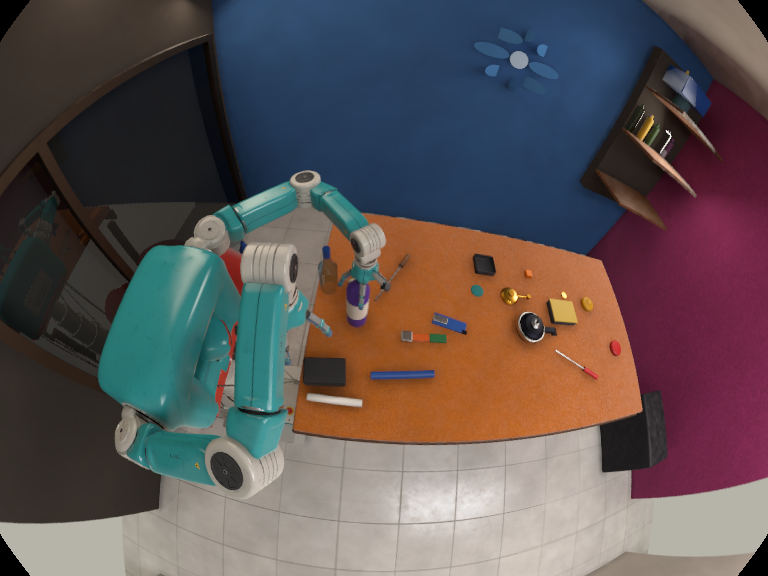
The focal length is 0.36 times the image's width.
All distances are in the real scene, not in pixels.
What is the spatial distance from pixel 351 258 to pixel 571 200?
6.828 feet

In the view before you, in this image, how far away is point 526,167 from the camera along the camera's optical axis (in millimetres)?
1787

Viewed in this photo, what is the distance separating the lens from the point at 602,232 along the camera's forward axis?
2.203 m

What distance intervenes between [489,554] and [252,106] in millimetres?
3362

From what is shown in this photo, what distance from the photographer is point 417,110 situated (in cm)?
152.9

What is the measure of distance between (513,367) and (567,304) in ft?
1.565

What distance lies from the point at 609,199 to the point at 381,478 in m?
2.885

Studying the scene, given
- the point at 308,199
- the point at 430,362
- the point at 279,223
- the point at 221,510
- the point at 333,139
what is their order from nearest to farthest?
the point at 308,199
the point at 430,362
the point at 221,510
the point at 333,139
the point at 279,223

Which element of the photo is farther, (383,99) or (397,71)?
(383,99)

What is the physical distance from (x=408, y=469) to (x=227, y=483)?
139.0 centimetres

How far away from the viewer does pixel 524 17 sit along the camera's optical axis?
0.862 m

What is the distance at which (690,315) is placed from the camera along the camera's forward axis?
3.723 feet

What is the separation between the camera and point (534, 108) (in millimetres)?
1370

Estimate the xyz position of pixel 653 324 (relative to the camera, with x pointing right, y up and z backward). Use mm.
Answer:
(2291, -310, -1520)

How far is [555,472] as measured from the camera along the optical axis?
1.351 m

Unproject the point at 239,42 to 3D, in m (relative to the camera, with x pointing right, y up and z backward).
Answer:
(-0.905, 1.538, -1.057)

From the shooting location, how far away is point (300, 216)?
225.5cm

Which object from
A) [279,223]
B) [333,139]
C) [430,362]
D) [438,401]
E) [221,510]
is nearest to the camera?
[438,401]

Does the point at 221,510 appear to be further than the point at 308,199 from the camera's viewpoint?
Yes

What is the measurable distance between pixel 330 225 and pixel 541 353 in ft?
6.030

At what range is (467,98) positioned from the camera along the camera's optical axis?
55.51 inches

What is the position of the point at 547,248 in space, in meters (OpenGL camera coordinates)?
(0.937, 0.226, -1.374)
